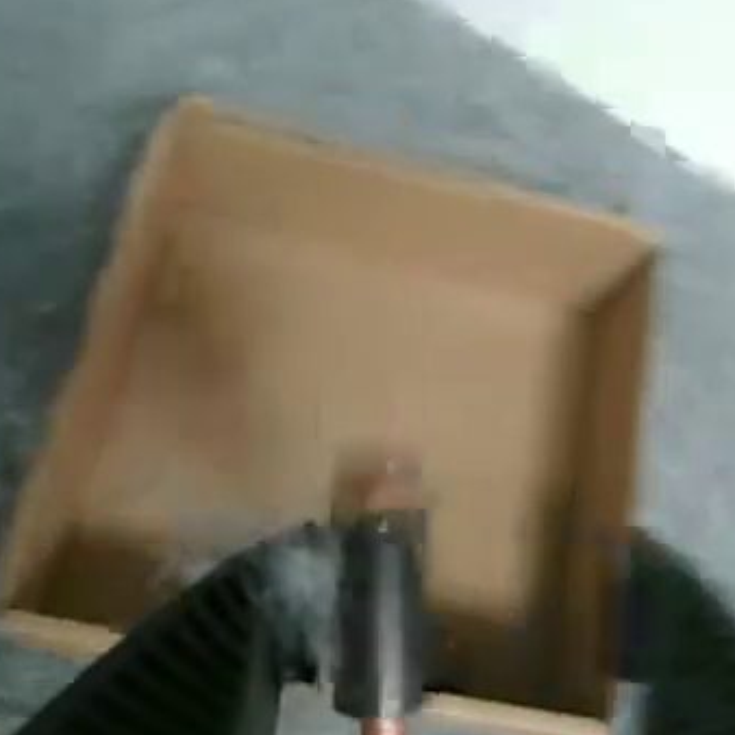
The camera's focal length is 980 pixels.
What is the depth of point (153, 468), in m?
0.295
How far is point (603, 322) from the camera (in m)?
0.341
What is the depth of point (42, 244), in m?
0.317
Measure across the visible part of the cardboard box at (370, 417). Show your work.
Real size ≈ 16.1 cm
Endpoints: (75, 365), (636, 465)
Apparent size = √((636 − 75)² + (465 − 365)²) = 570 px
